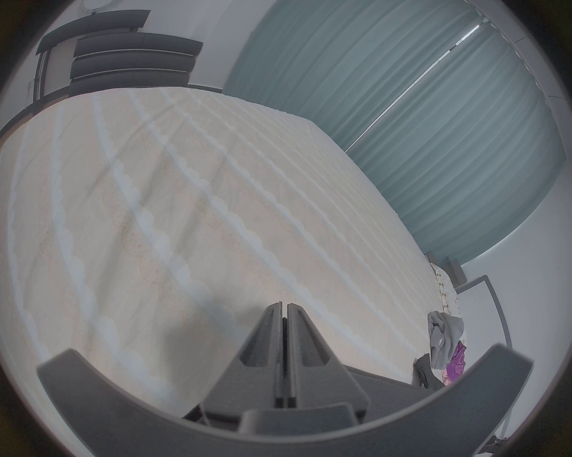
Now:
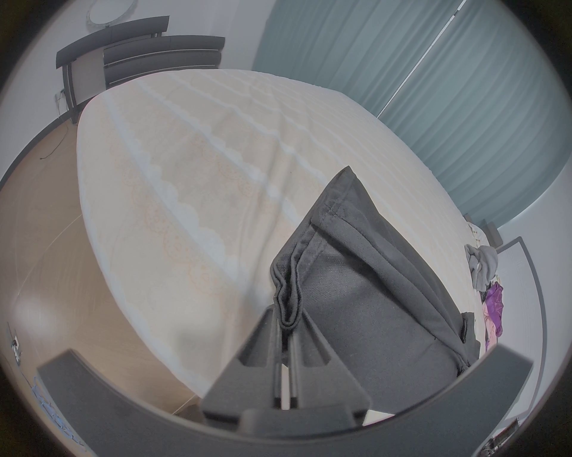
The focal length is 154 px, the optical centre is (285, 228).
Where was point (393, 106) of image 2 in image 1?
[365, 141]
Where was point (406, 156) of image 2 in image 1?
[373, 212]
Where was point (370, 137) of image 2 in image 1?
[327, 201]
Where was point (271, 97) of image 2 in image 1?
[159, 148]
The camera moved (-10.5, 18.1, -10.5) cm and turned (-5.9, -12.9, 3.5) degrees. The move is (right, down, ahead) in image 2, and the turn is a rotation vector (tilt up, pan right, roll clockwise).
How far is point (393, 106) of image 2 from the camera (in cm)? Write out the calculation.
In image 1: (365, 141)
Lens distortion: too large to triangulate
Depth ≈ 92.8 cm
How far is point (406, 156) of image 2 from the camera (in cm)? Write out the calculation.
In image 1: (373, 212)
Lens distortion: too large to triangulate
Depth ≈ 52.6 cm
